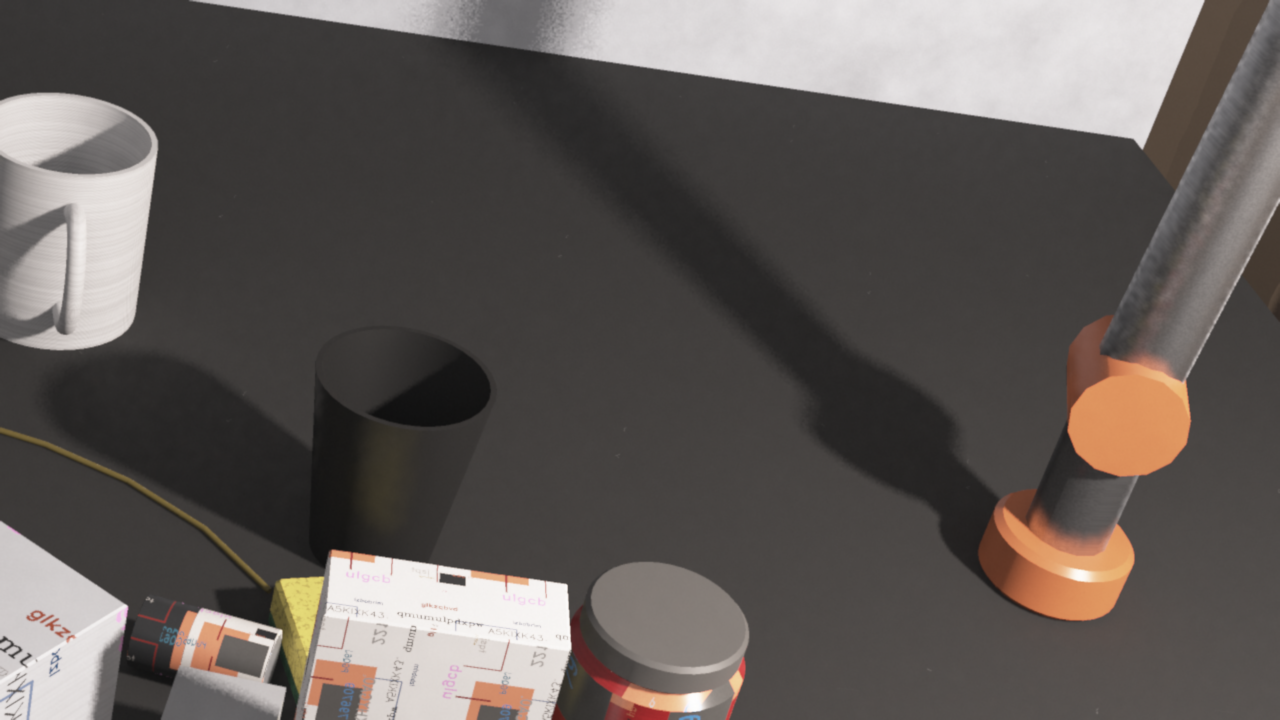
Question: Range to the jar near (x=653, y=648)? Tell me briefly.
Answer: About 34 inches from the camera.

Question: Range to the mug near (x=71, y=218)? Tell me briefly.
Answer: About 42 inches from the camera.

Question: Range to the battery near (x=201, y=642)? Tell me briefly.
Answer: About 36 inches from the camera.

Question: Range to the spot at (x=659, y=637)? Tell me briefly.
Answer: About 34 inches from the camera.

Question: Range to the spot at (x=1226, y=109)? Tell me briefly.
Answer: About 40 inches from the camera.

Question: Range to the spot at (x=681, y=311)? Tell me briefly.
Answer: About 52 inches from the camera.

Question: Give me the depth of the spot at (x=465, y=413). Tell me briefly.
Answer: Close to 40 inches.

